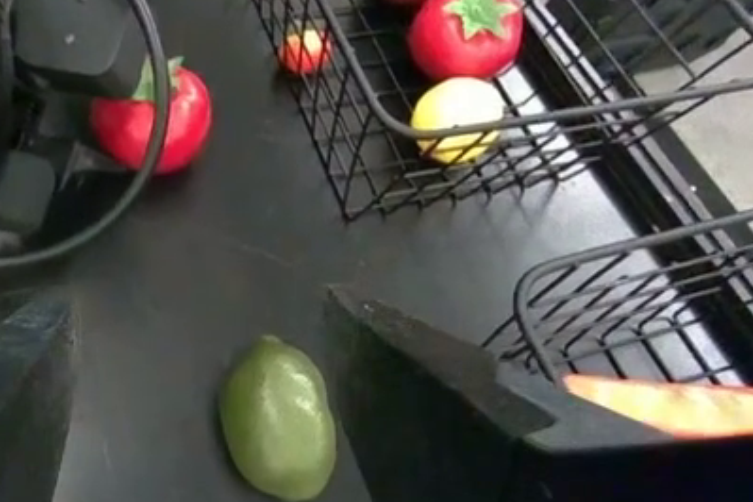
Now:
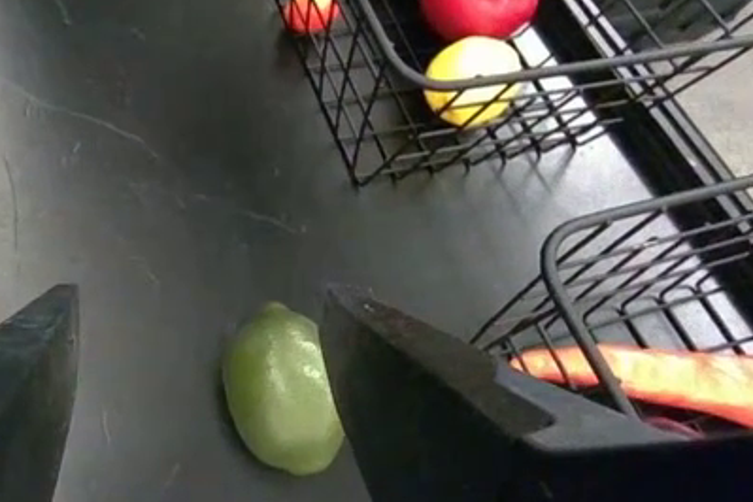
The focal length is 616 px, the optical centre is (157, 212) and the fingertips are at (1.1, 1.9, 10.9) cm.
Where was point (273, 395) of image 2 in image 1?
[266, 425]
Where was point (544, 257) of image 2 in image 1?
[516, 299]
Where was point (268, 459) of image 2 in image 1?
[263, 486]
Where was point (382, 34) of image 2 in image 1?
[365, 83]
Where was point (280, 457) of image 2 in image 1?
[273, 485]
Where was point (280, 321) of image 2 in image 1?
[273, 354]
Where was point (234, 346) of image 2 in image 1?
[229, 378]
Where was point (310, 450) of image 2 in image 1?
[302, 478]
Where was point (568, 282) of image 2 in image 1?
[545, 318]
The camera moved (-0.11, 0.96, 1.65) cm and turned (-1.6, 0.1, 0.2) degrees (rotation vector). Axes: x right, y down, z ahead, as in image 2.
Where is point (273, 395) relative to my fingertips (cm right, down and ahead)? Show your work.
Same point in image 1: (266, 425)
Lens distortion: small
With the camera's turn undone = (266, 425) rotated by (1.6, -0.1, -0.2) degrees = (265, 405)
Shift in y = 405 - 395 = 10 px
Pixels from centre = 405 - 212 = 193 px
Depth = (focal length * move down - pixels from centre * move ahead) / shift = (616 * 0.96 - 193 * 1.65) / 10 = (591.36 - 318.45) / 10 = 272.91 / 10 = 27.3 cm
Right of the camera = (x - centre x) * depth / focal length = (273 - 157) * 27.3 / 616 = 5.1 cm
Down from the camera = (y - centre y) * depth / focal length = (395 - 212) * 27.3 / 616 = 8.1 cm
From the fingertips = (right, down, depth) - fingertips = (5.1, 8.1, 27.3) - (1.1, 1.9, 10.9) = (4.0, 6.2, 16.4) cm
Between the fingers? no
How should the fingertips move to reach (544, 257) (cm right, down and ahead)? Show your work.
Same point in image 1: (516, 299)
Lens distortion: small
With the camera's turn undone = (516, 299) rotated by (1.6, -0.1, -0.2) degrees = (514, 280)
Shift in x = 514 - 544 = -30 px
Pixels from centre = 514 - 157 = 357 px
Depth = (focal length * move right - pixels from centre * move ahead) / shift = (616 * (-0.11) - 357 * 1.65) / (-30) = (-67.76 - 589.05) / (-30) = -656.81 / (-30) = 21.9 cm
Right of the camera = (x - centre x) * depth / focal length = (544 - 157) * 21.9 / 616 = 13.8 cm
Down from the camera = (y - centre y) * depth / focal length = (257 - 212) * 21.9 / 616 = 1.6 cm
From the fingertips = (right, down, depth) - fingertips = (13.8, 1.6, 21.9) - (1.1, 1.9, 10.9) = (12.7, -0.3, 11.0) cm
Between the fingers? no
